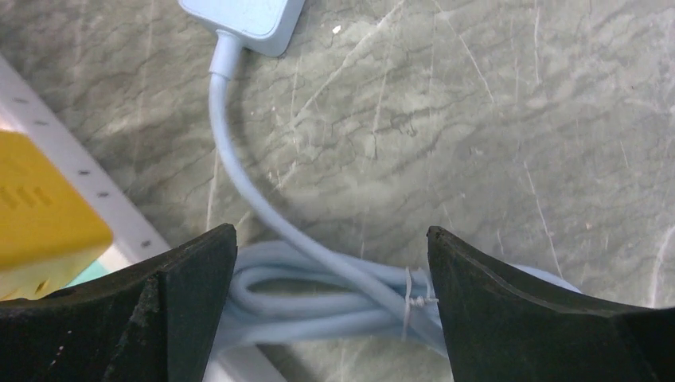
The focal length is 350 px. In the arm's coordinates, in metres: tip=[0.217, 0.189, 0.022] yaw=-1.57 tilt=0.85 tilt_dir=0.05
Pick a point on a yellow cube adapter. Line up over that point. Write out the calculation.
Yellow cube adapter: at (55, 232)
Spot straight below the gripper: (334, 227)
Error right in the picture ≈ -0.086 m
Error up in the picture ≈ 0.004 m
Picture right, in the arm's axes = (cos(yaw), sin(yaw)) = (cos(-1.57), sin(-1.57)) = (0.001, -1.000)
Picture up, in the arm's axes = (-sin(yaw), cos(yaw)) = (1.000, 0.001)
Move = error right × picture right + error up × picture up = -0.086 × (0.001, -1.000) + 0.004 × (1.000, 0.001) = (0.004, 0.086) m
Target = tip + move = (0.217, 0.189) + (0.004, 0.086) = (0.221, 0.275) m
Distance to move = √(0.004² + 0.086²) = 0.086 m
Lined up before moving (within 0.02 m)? 0.086 ≥ 0.02, so no
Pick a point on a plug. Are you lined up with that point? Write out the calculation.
Plug: at (259, 20)
Spot straight below the gripper: (334, 227)
Error right in the picture ≈ -0.028 m
Error up in the picture ≈ 0.087 m
Picture right, in the arm's axes = (cos(yaw), sin(yaw)) = (cos(-1.57), sin(-1.57)) = (0.001, -1.000)
Picture up, in the arm's axes = (-sin(yaw), cos(yaw)) = (1.000, 0.001)
Move = error right × picture right + error up × picture up = -0.028 × (0.001, -1.000) + 0.087 × (1.000, 0.001) = (0.087, 0.028) m
Target = tip + move = (0.217, 0.189) + (0.087, 0.028) = (0.304, 0.217) m
Distance to move = √(0.087² + 0.028²) = 0.091 m
Lined up (within 0.02 m)? 0.091 ≥ 0.02, so no
